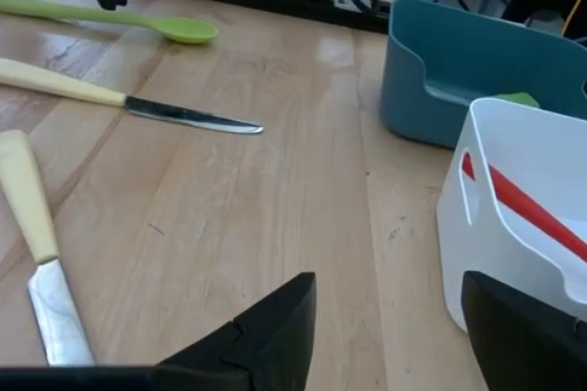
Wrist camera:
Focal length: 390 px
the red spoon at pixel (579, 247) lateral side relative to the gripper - Right
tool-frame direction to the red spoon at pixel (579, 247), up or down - Down
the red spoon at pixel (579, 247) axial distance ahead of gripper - 143 millimeters
